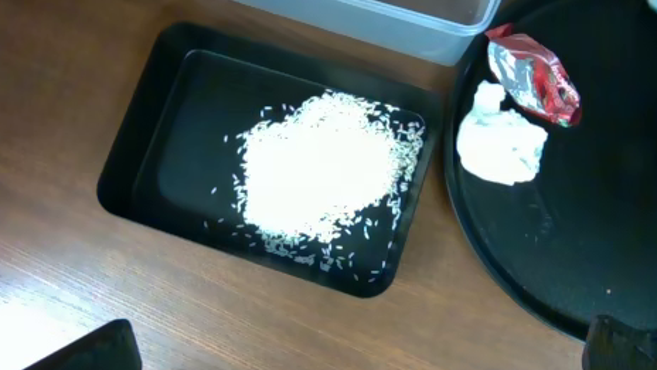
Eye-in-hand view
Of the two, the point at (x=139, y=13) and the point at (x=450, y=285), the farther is the point at (x=139, y=13).
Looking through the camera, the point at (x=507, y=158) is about 397 millimeters away.
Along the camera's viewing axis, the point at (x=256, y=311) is 418 millimeters out.
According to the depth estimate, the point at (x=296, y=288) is 418 millimeters from the camera.
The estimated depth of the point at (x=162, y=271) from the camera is 433 millimeters.
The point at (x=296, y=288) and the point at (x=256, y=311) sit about 40 millimeters from each other.
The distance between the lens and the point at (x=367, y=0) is 358 millimeters.
